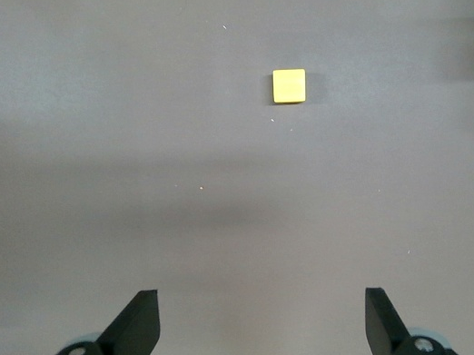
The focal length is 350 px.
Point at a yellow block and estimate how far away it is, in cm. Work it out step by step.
Pixel: (288, 80)
Edge pixels: (288, 69), (289, 101)
Span in pixels = √((289 - 288)² + (101 - 69)²) = 32 px
Real span ≈ 5.0 cm
Distance from the camera = focal length · real span / span in pixels = 350 · 5.0 / 32 = 54.7 cm
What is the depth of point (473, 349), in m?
0.67
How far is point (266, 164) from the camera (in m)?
0.62
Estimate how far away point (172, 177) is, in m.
0.62
